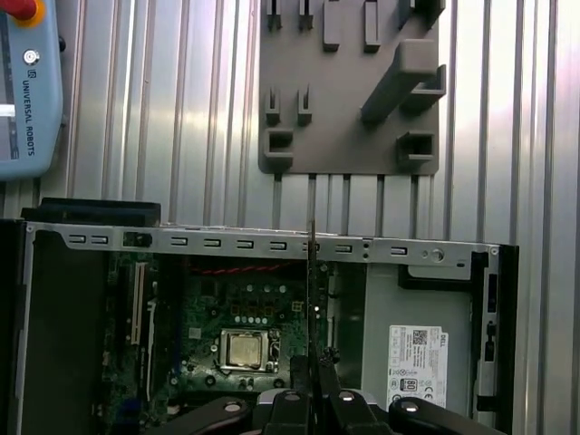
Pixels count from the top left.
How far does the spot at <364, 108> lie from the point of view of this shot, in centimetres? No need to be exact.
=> 39 centimetres.
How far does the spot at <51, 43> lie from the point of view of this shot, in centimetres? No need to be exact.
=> 37 centimetres.
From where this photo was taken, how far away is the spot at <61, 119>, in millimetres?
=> 377 millimetres.
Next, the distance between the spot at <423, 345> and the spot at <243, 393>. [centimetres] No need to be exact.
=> 21 centimetres.
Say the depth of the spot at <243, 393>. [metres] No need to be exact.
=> 0.38 metres.
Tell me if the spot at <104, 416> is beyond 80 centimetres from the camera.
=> No.
